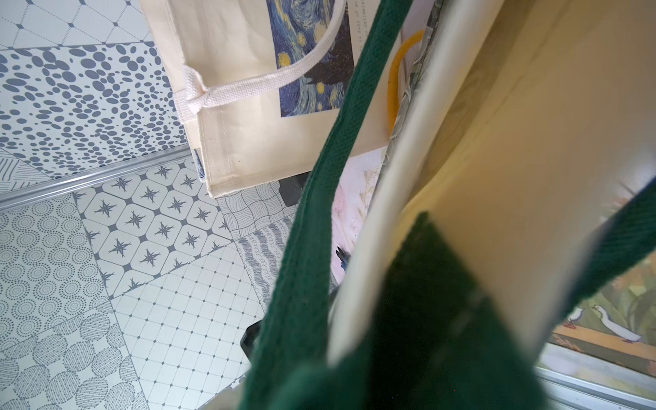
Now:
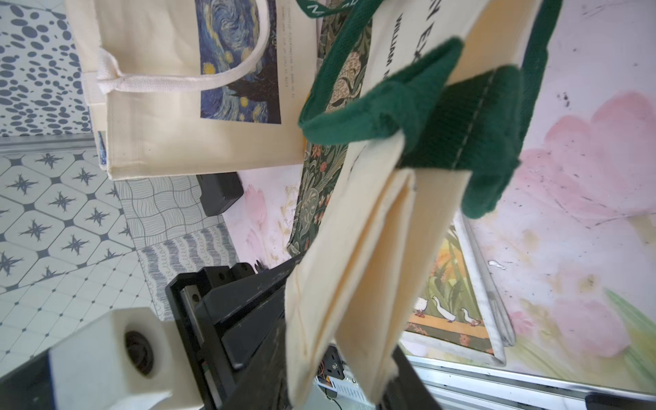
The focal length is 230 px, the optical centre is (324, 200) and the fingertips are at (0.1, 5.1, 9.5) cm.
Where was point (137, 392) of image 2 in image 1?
out of view
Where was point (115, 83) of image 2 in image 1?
[202, 101]
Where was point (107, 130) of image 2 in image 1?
[202, 150]
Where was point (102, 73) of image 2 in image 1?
[190, 92]
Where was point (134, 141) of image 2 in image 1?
[225, 155]
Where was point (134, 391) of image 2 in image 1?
out of view
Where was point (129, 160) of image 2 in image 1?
[223, 175]
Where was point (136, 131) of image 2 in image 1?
[226, 145]
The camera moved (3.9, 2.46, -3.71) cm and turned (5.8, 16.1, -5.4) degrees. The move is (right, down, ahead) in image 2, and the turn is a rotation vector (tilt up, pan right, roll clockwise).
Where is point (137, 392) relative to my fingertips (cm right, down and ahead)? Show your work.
Match in image 1: out of view, so can't triangulate
Estimated depth ≈ 8.1 cm
Right of the camera ≈ -6.7 cm
Down from the camera ≈ 6.3 cm
Offset = (right, down, depth) - fingertips = (-6.7, 6.3, 8.1) - (0.1, 5.1, 9.5) = (-6.8, 1.2, -1.4) cm
Between the fingers? no
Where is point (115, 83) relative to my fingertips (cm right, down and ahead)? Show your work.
Match in image 1: (202, 101)
Lens distortion: small, but non-square pixels can throw off triangulation
Estimated depth ≈ 19.7 cm
Right of the camera ≈ -18.0 cm
Down from the camera ≈ -9.4 cm
Offset = (right, down, depth) - fingertips = (-18.0, -9.4, 19.7) - (0.1, 5.1, 9.5) = (-18.1, -14.5, 10.2) cm
Between the fingers? no
